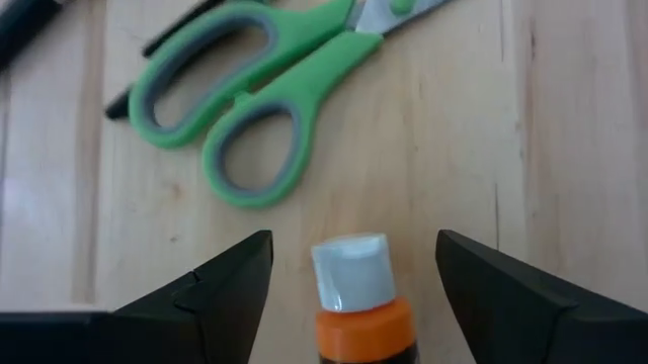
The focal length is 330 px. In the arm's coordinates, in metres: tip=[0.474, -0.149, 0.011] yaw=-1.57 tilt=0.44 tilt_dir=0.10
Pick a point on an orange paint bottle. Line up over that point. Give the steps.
Orange paint bottle: at (362, 309)
Spot straight below the gripper: (356, 241)
Error right in the picture ≈ 0.001 m
Error up in the picture ≈ -0.020 m
Picture right, in the arm's axes = (cos(yaw), sin(yaw)) = (cos(-1.57), sin(-1.57)) = (0.001, -1.000)
Picture up, in the arm's axes = (-sin(yaw), cos(yaw)) = (1.000, 0.001)
Move = error right × picture right + error up × picture up = 0.001 × (0.001, -1.000) + (-0.020) × (1.000, 0.001) = (-0.020, -0.001) m
Goal = tip + move = (0.474, -0.149) + (-0.020, -0.001) = (0.454, -0.150) m
Length of the move = √((-0.020)² + (-0.001)²) = 0.02002 m
Lined up to begin with (within 0.02 m)? 0.02002 ≥ 0.02, so no
